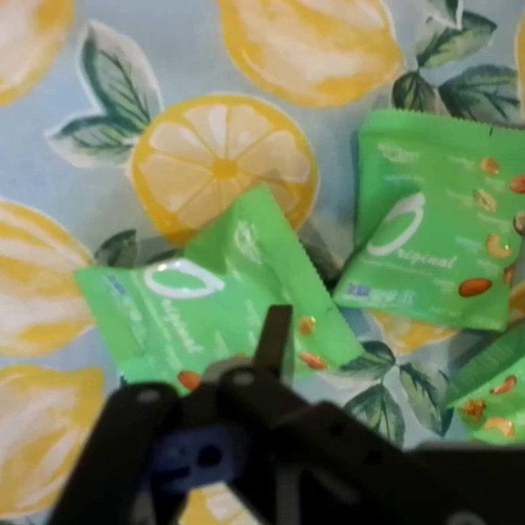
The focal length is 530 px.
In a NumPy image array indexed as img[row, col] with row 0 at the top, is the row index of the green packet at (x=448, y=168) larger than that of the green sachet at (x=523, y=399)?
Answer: no
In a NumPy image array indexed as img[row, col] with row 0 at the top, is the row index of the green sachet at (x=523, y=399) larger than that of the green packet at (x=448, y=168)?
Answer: yes
